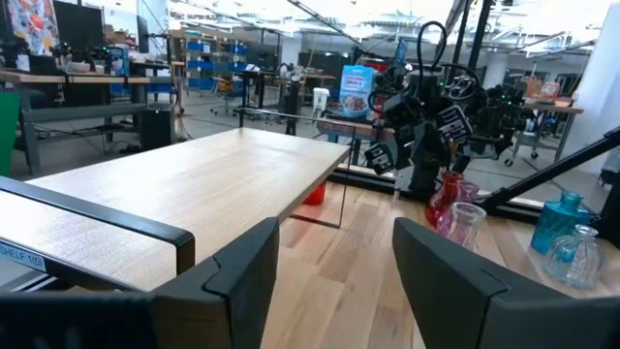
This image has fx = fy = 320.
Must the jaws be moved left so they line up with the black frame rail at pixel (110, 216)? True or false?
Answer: true
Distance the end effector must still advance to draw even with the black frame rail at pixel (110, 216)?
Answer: The black frame rail at pixel (110, 216): 0.030 m.
